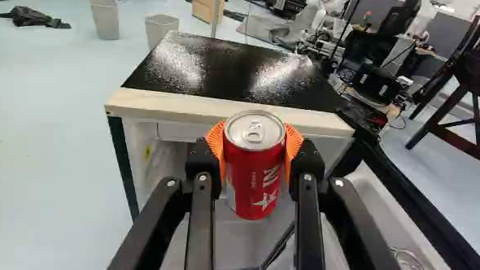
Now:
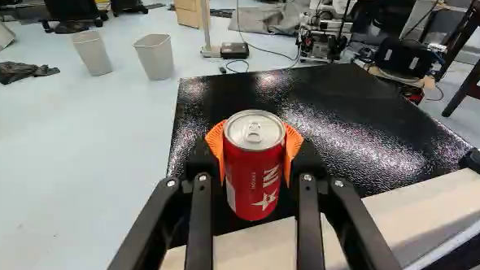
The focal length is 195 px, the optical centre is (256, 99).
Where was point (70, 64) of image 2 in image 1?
[82, 23]
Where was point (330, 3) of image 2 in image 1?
[332, 28]
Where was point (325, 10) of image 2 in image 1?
[325, 33]
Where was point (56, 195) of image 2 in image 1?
[39, 125]
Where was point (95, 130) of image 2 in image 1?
[89, 83]
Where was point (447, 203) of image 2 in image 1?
[305, 119]
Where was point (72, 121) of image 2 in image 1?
[71, 71]
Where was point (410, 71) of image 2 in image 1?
[380, 97]
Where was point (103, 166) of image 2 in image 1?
[88, 112]
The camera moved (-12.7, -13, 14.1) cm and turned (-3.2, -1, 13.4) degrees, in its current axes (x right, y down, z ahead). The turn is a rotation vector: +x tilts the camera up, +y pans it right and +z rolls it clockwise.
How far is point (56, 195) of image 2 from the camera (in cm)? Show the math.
Same point in image 1: (39, 125)
Lens distortion: too large to triangulate
Depth ≈ 98.7 cm
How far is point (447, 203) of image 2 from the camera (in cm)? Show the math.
Same point in image 1: (305, 119)
Lens distortion: too large to triangulate
Depth ≈ 22.8 cm
